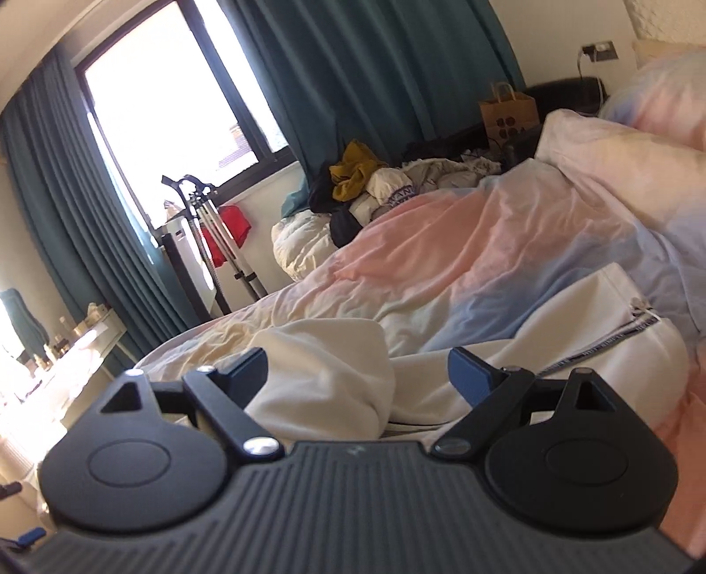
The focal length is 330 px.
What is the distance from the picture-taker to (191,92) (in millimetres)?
1526

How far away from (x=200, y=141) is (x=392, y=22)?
126.6cm

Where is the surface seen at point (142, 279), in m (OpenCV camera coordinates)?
(-1.279, 0.024, 1.630)

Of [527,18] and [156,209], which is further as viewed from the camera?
[156,209]

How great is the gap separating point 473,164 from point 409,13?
0.93m

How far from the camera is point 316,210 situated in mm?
1319

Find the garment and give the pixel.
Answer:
(636, 327)

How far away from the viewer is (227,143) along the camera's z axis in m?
1.68

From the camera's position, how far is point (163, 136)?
1.58m

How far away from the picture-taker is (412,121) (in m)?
1.55

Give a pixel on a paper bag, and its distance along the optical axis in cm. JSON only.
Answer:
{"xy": [508, 113], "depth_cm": 129.4}

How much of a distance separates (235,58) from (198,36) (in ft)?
1.04

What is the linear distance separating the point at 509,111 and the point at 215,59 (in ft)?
5.28

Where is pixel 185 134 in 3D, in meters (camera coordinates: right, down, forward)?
(-1.029, -0.835, 1.611)

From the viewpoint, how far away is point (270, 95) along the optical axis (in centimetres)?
133.2

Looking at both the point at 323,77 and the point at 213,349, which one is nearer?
the point at 213,349

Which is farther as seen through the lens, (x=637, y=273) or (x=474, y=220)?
(x=474, y=220)

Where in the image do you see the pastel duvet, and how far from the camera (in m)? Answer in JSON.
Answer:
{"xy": [463, 247], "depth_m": 0.508}

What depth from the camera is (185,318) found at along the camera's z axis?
1722 millimetres

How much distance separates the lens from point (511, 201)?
534 millimetres
